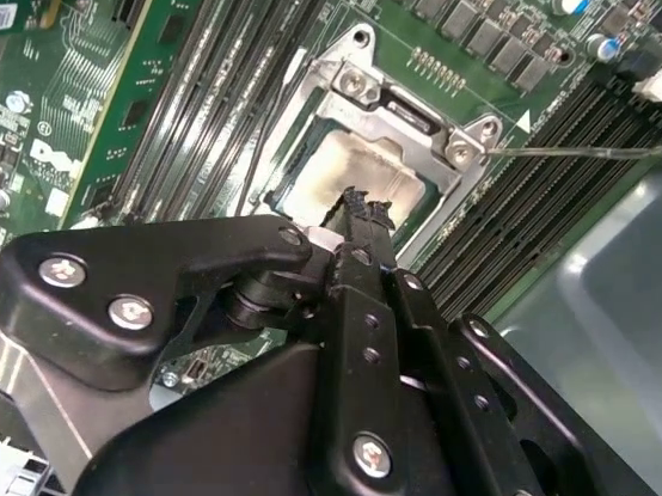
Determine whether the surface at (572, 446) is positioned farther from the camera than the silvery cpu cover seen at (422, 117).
No.

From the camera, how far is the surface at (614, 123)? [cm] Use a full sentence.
Measured from the camera, the surface at (614, 123) is 16.9 centimeters away.

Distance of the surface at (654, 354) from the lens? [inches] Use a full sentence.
From the viewpoint of this photo, the surface at (654, 354) is 5.9 inches away.

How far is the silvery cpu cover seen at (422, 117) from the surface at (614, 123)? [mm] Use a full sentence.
In the real scene, the silvery cpu cover seen at (422, 117) and the surface at (614, 123) are separated by 69 millimeters, point to point.

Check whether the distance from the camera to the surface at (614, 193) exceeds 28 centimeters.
No.

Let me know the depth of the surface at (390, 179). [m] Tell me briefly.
The surface at (390, 179) is at a depth of 0.175 meters.

